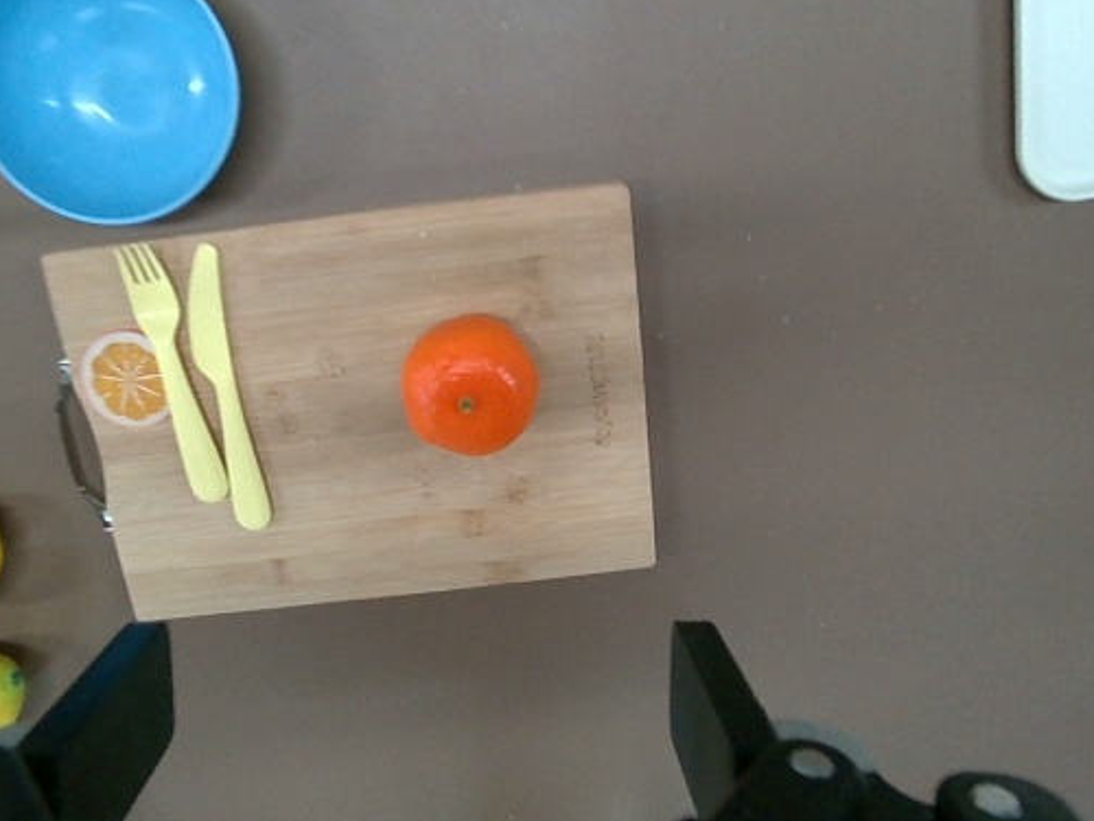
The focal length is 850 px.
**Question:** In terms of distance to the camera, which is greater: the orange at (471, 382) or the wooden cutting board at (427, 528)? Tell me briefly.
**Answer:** The more distant is the wooden cutting board.

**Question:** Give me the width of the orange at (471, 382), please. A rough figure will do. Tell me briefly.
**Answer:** Around 72 mm across.

